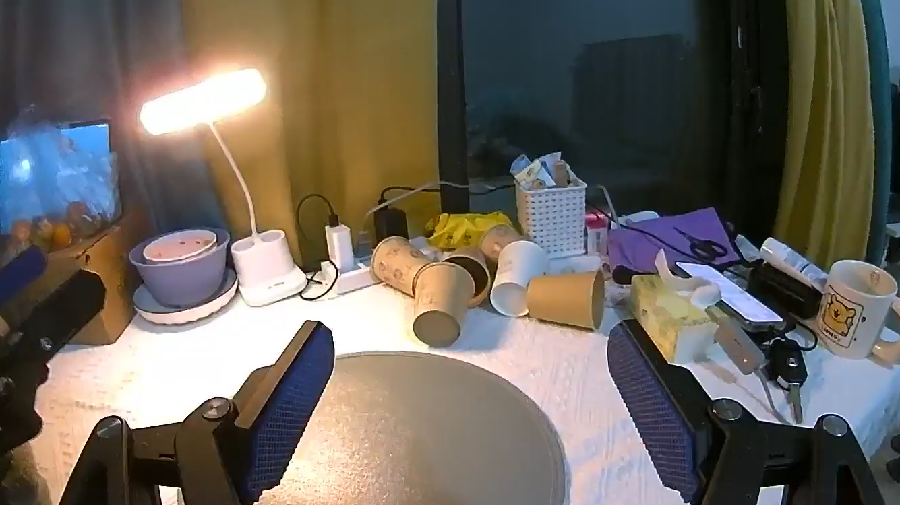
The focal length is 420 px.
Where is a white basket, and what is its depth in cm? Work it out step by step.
Position in the image: (552, 215)
Opposite edges: (519, 222), (584, 216)
Apparent size = sqrt((584 - 519)^2 + (222 - 216)^2) = 65 px
Real size: about 10.1 cm
Distance = focal length * real size / apparent size = 420 * 10.1 / 65 = 65.3 cm
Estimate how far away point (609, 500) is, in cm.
22.9
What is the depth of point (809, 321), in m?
0.36
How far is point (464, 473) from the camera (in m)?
0.26
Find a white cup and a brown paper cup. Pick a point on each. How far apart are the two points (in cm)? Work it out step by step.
White cup: pixel (522, 260), depth: about 50.3 cm
Brown paper cup: pixel (443, 285), depth: about 45.2 cm
Offset across the image: about 9.6 cm
Depth offset = 50.3 - 45.2 = 5.1 cm
Distance = sqrt(offset across the image^2 + depth offset^2) = sqrt(9.6^2 + 5.1^2) = 10.9 cm
